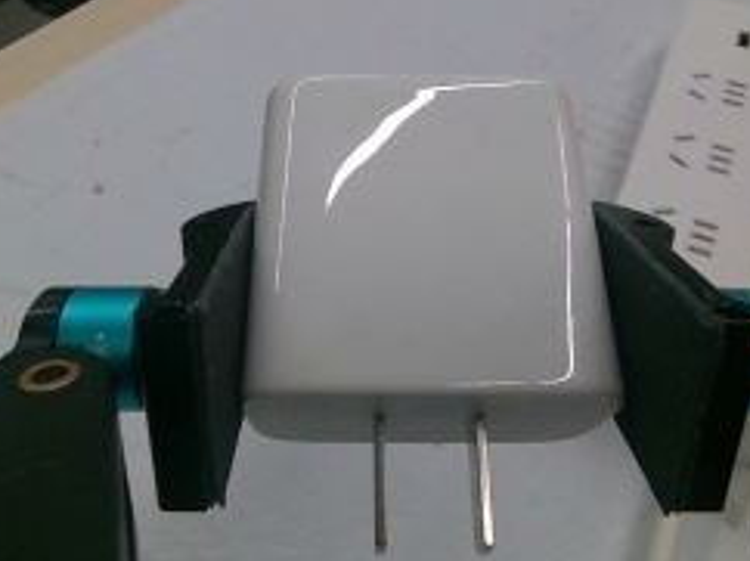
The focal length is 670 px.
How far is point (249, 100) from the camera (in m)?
0.34
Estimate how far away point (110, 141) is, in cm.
32.1
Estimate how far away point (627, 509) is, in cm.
19.8
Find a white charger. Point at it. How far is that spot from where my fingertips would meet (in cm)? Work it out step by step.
Where the fingertips would meet: at (420, 286), depth ~ 11.2 cm
White charger: at (429, 317), depth ~ 8.6 cm
Forward = object depth - fingertip depth = 8.6 - 11.2 = -2.6 cm
Right of the fingertips ~ -0.1 cm
Down from the fingertips ~ 0.3 cm
Total distance = sqrt(forward**2 + right**2 + down**2) = sqrt((-2.6)**2 + (-0.1)**2 + 0.3**2) = 2.6 cm
